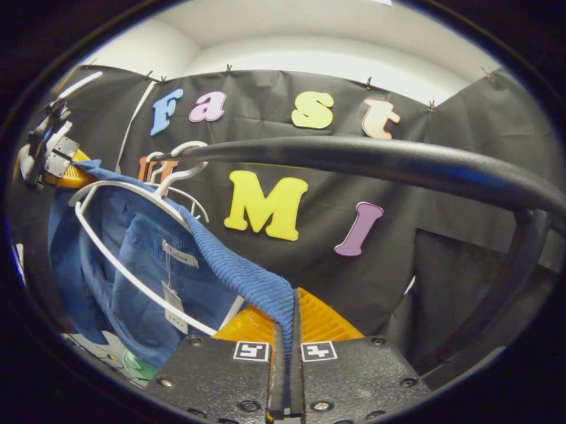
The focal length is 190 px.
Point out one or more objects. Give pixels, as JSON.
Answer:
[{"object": "hanger", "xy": [134, 277]}, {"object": "rail", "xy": [382, 165]}]

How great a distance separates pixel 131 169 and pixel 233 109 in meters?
0.624

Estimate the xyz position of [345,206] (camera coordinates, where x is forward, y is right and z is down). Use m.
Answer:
(0.747, 0.256, -0.024)

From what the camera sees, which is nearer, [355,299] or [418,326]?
[418,326]

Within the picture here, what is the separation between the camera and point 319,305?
10.4cm

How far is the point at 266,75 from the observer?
70.2cm

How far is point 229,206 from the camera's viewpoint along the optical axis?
81.0 centimetres

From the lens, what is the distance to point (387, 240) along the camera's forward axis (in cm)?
72.0

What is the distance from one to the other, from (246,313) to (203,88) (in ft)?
3.588

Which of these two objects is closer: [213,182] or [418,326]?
[418,326]

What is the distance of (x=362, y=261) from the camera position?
74.8 cm

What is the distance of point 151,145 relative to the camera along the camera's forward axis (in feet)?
2.439

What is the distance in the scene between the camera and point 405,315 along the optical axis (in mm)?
596

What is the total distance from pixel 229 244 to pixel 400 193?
80.6 centimetres

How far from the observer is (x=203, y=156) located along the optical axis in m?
0.153

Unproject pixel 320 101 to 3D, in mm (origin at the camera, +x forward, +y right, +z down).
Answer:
(685, 160, -553)

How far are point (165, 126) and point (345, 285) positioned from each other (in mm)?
1246
